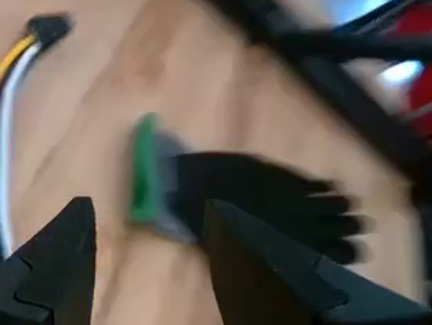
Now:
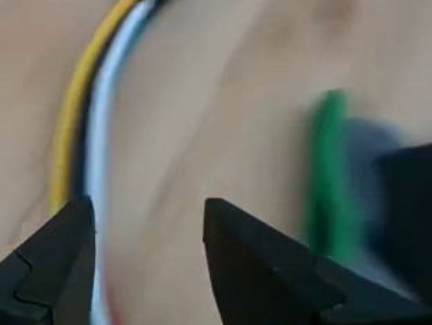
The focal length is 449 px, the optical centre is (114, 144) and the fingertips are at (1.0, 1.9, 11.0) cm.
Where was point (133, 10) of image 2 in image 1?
[26, 50]
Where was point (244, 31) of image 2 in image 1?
[96, 74]
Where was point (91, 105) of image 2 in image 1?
out of view
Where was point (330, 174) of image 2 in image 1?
[145, 163]
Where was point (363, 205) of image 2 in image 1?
[164, 183]
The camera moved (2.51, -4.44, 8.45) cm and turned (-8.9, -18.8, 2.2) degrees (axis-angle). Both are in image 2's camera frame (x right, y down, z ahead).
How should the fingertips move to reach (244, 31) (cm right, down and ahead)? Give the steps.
Match in image 1: (96, 74)
Lens distortion: small
Corrected for the turn = (96, 74) rotated by (8.9, 18.8, -2.2) degrees = (245, -7)
Parallax in y = -7 - 31 = -38 px
Pixels from centre = -7 - 144 = -151 px
Depth = (focal length * move down - pixels from centre * move ahead) / parallax = (449 * (-4.44) - (-151) * 8.45) / (-38) = (-1993.56 - (-1275.95)) / (-38) = -717.61 / (-38) = 18.9 cm
Right of the camera = (x - centre x) * depth / focal length = (244 - 114) * 18.9 / 449 = 5.5 cm
Down from the camera = (y - centre y) * depth / focal length = (31 - 144) * 18.9 / 449 = -4.8 cm
From the fingertips = (right, down, depth) - fingertips = (5.5, -4.8, 18.9) - (1.0, 1.9, 11.0) = (4.5, -6.7, 7.9) cm
If I closed now, would that point be between the fingertips? no
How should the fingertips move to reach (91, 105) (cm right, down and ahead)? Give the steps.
Match in image 1: out of view, so can't triangulate
Estimated depth ~ 15.8 cm
Right of the camera = (x - centre x) * depth / focal length = (91 - 114) * 15.8 / 449 = -0.8 cm
Down from the camera = (y - centre y) * depth / focal length = (105 - 144) * 15.8 / 449 = -1.4 cm
From the fingertips = (right, down, depth) - fingertips = (-0.8, -1.4, 15.8) - (1.0, 1.9, 11.0) = (-1.8, -3.3, 4.8) cm
If I closed now, would that point be between the fingertips? no
